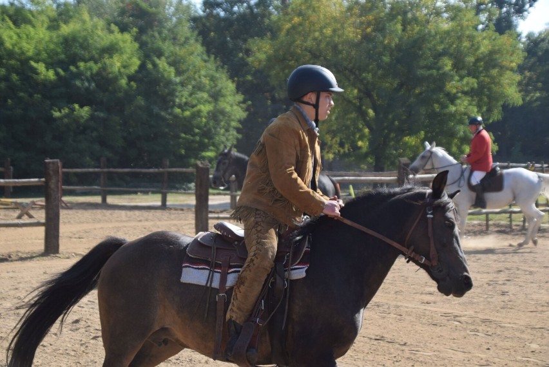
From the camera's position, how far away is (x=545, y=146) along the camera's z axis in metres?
41.7

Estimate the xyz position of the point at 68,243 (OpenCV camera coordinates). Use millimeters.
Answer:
(-4163, 1205, 12312)

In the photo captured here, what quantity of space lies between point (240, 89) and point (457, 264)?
146 ft

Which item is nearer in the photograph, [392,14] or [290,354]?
[290,354]

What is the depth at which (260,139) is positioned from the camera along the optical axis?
13.4 ft

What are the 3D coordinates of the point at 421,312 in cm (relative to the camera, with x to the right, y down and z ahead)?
(172, 151, 712)

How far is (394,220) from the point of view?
13.2ft

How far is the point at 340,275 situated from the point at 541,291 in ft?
17.5

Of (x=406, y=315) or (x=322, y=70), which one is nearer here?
(x=322, y=70)

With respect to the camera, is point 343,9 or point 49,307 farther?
point 343,9

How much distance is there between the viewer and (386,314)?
7082mm

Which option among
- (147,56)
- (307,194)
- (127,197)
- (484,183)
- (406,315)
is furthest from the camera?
(147,56)

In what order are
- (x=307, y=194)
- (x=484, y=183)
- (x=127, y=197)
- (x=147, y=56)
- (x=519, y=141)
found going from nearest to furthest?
(x=307, y=194), (x=484, y=183), (x=127, y=197), (x=147, y=56), (x=519, y=141)

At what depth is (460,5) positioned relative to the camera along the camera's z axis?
1115 inches

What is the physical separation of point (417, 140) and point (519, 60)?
6.23 meters

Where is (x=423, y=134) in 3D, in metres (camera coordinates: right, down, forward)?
(6.55, -2.15, 26.86)

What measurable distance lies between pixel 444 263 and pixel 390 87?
24674 millimetres

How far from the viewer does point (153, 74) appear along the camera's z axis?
32562 mm

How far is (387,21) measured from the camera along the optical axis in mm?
27547

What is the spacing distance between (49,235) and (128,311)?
7.23 metres

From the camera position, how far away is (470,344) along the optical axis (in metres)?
5.88

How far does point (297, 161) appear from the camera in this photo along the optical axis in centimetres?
397

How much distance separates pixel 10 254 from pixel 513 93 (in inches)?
940
